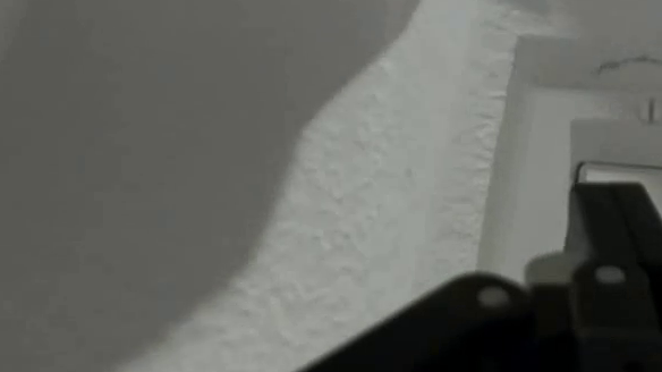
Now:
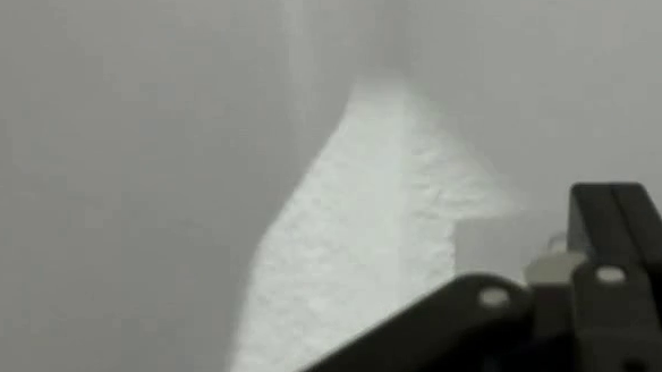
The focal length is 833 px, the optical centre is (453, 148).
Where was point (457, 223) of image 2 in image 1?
[520, 41]
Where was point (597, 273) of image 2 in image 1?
on the gripper
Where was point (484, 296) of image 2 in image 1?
on the gripper
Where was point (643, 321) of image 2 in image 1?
on the gripper
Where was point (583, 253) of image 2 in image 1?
on the gripper
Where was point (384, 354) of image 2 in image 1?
on the gripper
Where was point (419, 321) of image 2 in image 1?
on the gripper
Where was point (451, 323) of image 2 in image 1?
on the gripper
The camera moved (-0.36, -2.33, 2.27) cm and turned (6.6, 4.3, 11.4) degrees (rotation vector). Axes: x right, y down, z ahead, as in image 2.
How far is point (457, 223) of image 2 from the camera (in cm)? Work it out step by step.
Same point in image 1: (520, 41)
Lens distortion: small
Without the rotation = (520, 41) rotated by (-6.6, -4.3, -11.4) degrees = (445, 132)
Shift in y = 132 − 223 = -91 px
Pixels from centre = 132 − 148 = -16 px
Depth = (focal length × move down − pixels from centre × move ahead) ÷ shift = (833 × (-2.33) − (-16) × 2.27) ÷ (-91) = (-1940.89 − (-36.32)) ÷ (-91) = -1904.57 ÷ (-91) = 20.9 cm
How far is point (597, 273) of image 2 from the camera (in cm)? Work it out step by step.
Same point in image 1: it moves with the camera, so can't triangulate
Depth by eye ≈ 12.8 cm
